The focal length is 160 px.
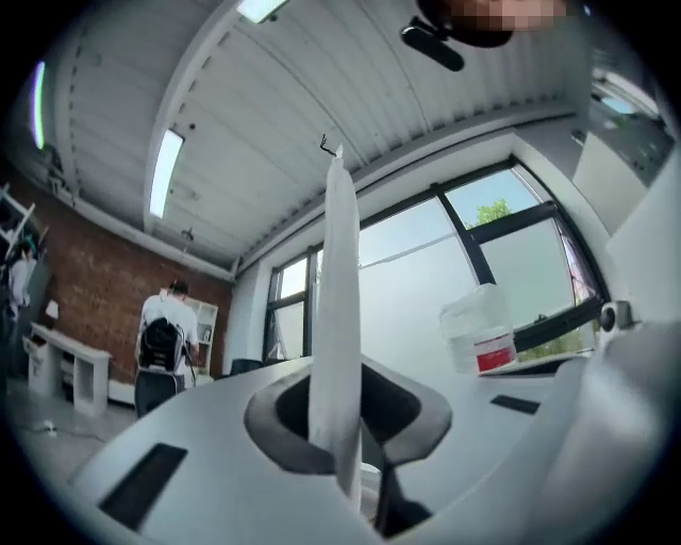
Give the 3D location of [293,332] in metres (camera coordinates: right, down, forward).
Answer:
(-0.589, 0.748, 1.891)

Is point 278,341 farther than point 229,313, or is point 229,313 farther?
point 229,313

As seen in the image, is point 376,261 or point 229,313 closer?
point 376,261

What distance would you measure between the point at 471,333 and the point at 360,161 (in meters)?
1.622

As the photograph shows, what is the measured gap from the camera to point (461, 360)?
0.387 m

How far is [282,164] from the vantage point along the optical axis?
1.351 meters

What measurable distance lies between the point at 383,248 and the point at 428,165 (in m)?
0.847

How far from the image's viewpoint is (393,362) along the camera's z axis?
1073 mm

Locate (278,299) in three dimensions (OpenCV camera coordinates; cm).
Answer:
(-87.5, 38.0, 216.1)

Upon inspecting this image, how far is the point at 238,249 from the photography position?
8.176 feet

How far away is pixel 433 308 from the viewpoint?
3.382ft

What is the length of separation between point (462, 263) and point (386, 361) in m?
0.911

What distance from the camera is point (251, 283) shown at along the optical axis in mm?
2289

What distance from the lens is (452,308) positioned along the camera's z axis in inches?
17.65

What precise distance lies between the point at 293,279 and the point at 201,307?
1626 mm

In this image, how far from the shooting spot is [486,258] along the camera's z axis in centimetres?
87.4

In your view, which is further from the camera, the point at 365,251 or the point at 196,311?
the point at 196,311
